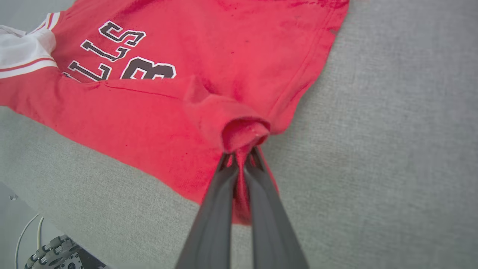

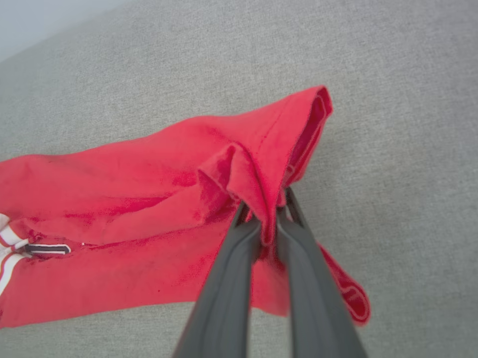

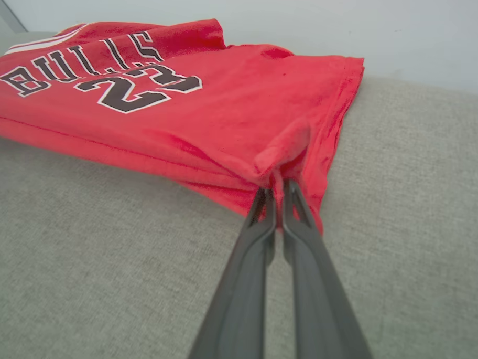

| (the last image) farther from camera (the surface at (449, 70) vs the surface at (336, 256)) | The surface at (449, 70) |
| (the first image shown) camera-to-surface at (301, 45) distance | 17.6 cm |
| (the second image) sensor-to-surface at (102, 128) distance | 26.5 cm |
